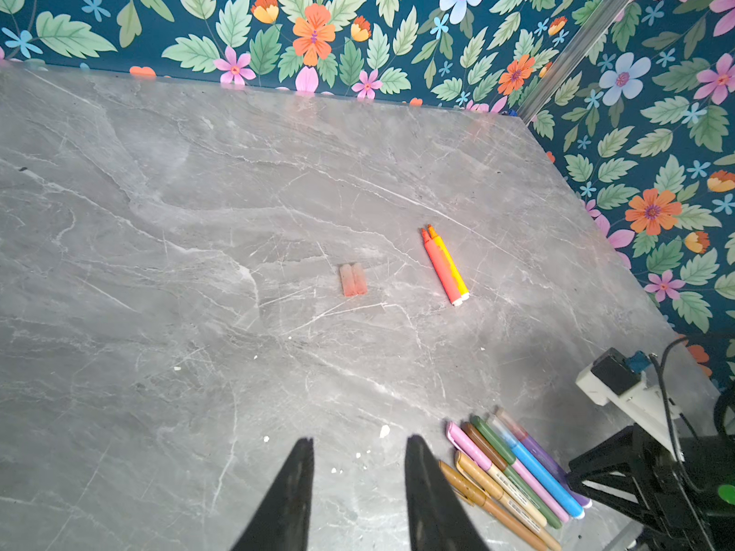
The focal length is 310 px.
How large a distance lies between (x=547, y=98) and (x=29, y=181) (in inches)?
39.08

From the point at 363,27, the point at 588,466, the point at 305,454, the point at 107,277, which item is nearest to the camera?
the point at 305,454

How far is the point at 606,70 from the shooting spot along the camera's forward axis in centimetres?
68.6

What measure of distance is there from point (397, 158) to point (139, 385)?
47.5 centimetres

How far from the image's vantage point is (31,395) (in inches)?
9.61

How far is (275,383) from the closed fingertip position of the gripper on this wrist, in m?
0.24

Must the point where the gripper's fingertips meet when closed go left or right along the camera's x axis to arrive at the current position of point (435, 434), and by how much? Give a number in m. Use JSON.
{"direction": "right", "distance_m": 0.077}

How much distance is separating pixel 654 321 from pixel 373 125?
0.63 meters

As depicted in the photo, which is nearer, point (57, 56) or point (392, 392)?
point (392, 392)

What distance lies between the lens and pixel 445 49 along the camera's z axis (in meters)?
0.62

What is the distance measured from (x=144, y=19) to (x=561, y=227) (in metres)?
0.77

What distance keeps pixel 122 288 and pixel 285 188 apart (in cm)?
22.2

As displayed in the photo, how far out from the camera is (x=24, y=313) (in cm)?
26.7

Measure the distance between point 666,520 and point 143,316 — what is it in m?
0.51

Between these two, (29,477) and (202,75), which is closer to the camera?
(29,477)

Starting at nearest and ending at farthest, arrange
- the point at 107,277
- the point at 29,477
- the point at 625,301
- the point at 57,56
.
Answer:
the point at 29,477
the point at 107,277
the point at 57,56
the point at 625,301

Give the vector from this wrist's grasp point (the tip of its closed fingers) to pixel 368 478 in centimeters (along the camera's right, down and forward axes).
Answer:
(0.3, 13.4, 20.6)

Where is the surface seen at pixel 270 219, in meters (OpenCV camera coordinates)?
(-0.127, -0.067, 0.400)

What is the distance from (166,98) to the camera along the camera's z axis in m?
0.44

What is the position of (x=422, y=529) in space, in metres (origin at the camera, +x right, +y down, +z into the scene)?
(0.013, 0.057, 0.073)

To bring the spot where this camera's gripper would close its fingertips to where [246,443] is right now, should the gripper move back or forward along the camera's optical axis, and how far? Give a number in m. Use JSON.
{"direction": "forward", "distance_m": 0.185}

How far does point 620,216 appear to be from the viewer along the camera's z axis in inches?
27.56

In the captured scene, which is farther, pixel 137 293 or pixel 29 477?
pixel 137 293

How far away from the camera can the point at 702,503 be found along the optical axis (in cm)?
25.8

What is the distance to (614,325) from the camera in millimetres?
541

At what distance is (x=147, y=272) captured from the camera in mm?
318

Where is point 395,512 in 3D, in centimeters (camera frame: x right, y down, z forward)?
(2.7, 21.3, 29.4)
